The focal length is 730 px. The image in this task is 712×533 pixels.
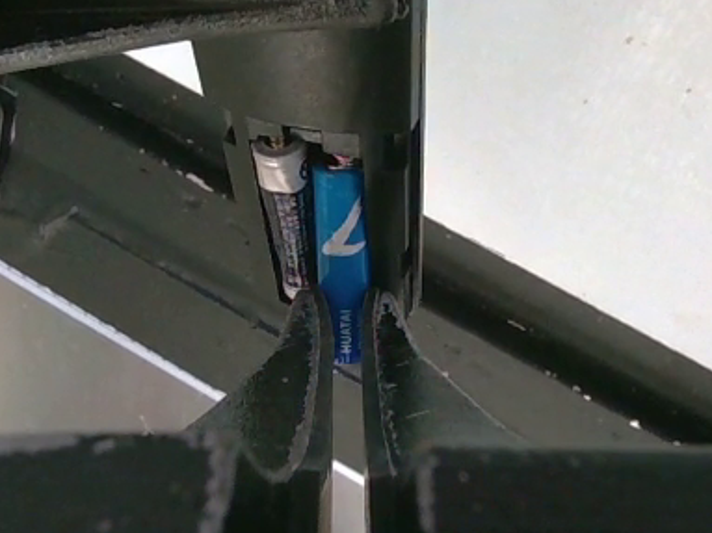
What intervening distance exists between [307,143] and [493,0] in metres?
0.175

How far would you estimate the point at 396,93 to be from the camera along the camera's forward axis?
114mm

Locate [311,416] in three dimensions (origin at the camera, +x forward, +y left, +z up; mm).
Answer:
(84, 5, -17)

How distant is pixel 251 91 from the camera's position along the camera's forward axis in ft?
0.397

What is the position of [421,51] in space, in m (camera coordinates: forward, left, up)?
(0.113, -0.010, 0.034)

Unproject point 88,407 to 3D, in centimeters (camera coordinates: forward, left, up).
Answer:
(47.2, 17.2, -9.0)

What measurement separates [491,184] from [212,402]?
217 mm

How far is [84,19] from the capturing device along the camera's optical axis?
0.106m

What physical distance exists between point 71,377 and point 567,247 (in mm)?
318

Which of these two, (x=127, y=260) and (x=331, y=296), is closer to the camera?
(x=331, y=296)

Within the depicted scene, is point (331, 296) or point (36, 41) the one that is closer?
point (36, 41)

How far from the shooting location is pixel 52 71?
1.218ft

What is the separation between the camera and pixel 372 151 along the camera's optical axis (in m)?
0.122

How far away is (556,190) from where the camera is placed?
303 millimetres

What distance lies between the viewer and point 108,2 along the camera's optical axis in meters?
0.105

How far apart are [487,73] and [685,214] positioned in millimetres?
97

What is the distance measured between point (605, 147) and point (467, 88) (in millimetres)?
60

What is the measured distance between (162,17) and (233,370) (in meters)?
0.322

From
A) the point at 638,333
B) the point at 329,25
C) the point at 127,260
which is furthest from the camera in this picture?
the point at 127,260

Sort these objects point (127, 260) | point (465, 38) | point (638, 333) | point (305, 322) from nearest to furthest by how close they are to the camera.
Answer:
point (305, 322) → point (465, 38) → point (638, 333) → point (127, 260)

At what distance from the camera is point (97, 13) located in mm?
106

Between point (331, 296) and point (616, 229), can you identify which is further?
point (616, 229)

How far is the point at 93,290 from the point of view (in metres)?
0.415
